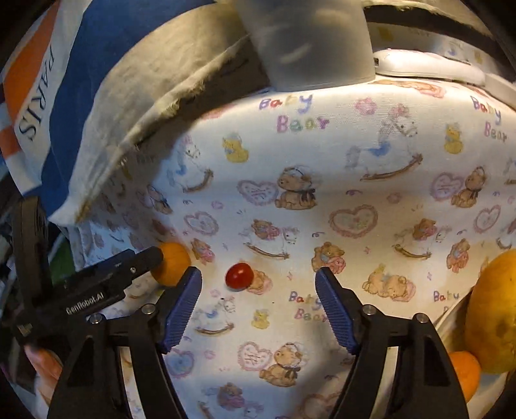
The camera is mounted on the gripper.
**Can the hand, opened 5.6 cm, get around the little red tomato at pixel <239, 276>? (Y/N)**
Y

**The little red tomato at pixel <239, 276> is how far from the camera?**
The camera is 17.5 cm from the little red tomato at pixel <239, 276>.

